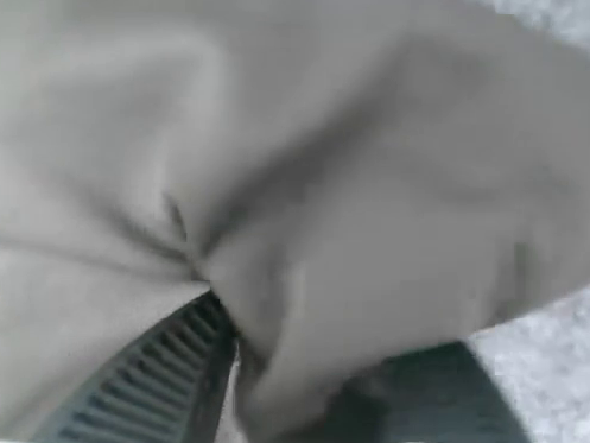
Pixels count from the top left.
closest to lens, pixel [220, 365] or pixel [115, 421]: pixel [115, 421]
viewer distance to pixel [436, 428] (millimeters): 85
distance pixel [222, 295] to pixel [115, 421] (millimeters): 38
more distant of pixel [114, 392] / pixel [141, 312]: pixel [141, 312]
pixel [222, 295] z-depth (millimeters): 119
